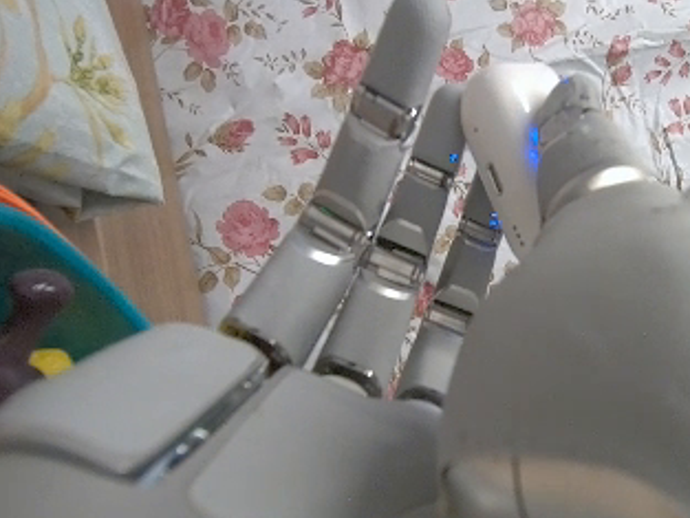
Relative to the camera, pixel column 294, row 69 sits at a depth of 624 millimetres.
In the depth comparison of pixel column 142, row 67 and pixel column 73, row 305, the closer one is pixel column 73, row 305.
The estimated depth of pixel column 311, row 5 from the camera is 628 millimetres.
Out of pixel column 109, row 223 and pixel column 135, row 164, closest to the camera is pixel column 135, row 164.
